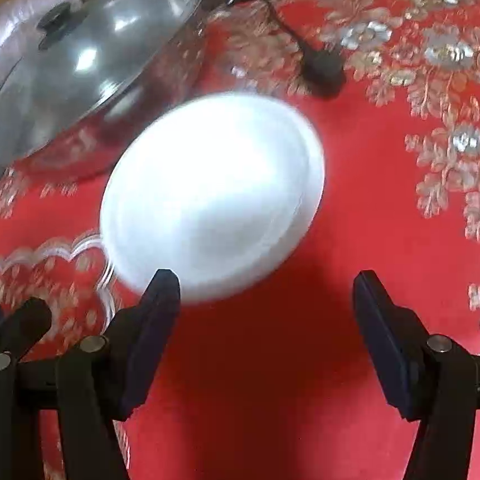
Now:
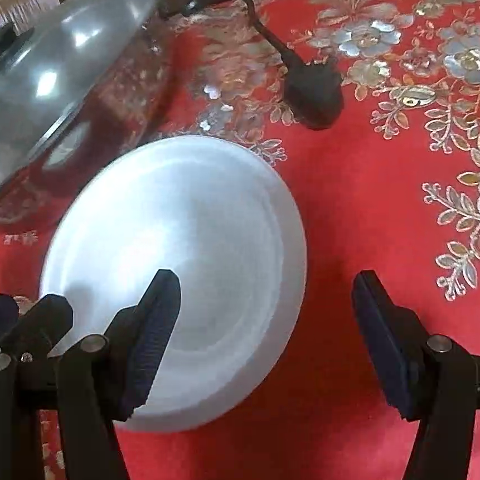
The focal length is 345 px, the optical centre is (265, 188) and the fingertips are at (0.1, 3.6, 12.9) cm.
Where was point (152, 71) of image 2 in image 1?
[192, 52]
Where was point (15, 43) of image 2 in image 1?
[71, 19]
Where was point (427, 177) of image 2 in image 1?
[408, 132]
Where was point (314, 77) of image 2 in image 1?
[324, 62]
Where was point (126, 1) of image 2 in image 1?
out of view
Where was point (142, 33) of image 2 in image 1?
[190, 20]
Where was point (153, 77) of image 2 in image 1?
[193, 57]
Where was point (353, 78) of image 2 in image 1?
[353, 64]
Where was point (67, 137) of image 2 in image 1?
[125, 96]
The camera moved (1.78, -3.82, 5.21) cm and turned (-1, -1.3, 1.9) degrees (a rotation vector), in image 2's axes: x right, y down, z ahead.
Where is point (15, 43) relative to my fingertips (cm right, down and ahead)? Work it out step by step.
Same point in image 1: (71, 19)
Lens distortion: too large to triangulate
Depth by eye ≈ 19.0 cm
Right of the camera ≈ -18.6 cm
Down from the camera ≈ -10.8 cm
From the fingertips = (right, down, depth) - fingertips = (-18.6, -10.8, 19.0) - (0.1, 3.6, 12.9) = (-18.7, -14.4, 6.1) cm
Would closing now pinch that exact spot? no
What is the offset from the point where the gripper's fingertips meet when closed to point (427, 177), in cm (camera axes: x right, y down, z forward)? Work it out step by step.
Same point in image 1: (408, 132)
Lens distortion: too large to triangulate
Depth by eye ≈ 16.0 cm
Right of the camera ≈ 8.2 cm
Down from the camera ≈ -0.5 cm
From the fingertips = (right, down, depth) - fingertips = (8.2, -0.5, 16.0) - (0.1, 3.6, 12.9) = (8.1, -4.1, 3.1) cm
Would closing now pinch that exact spot? no
